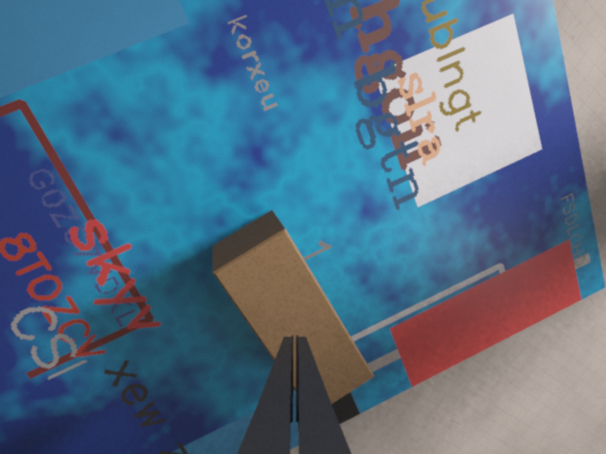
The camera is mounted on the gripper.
In camera coordinates, the box at (287, 302) has a depth of 15.8 centimeters.
Seen from the camera, the spot at pixel (328, 193) lies at a depth of 19.1 centimeters.
Between the spot at pixel (251, 175) and the spot at pixel (604, 105), the one that lies farther from the camera is the spot at pixel (604, 105).
The real-world distance between the box at (287, 302) and the spot at pixel (328, 193) is approximately 5.8 centimeters.
Between the spot at pixel (534, 14) and the spot at pixel (87, 236), the distance is 22.7 centimeters.
Relative to the camera, the spot at pixel (534, 14) sits at a depth of 19.1 centimeters.
The spot at pixel (185, 442) has a depth from the camera of 20.5 centimeters.
The vector from the spot at pixel (251, 175) to the spot at pixel (185, 442) has a length of 13.9 centimeters.
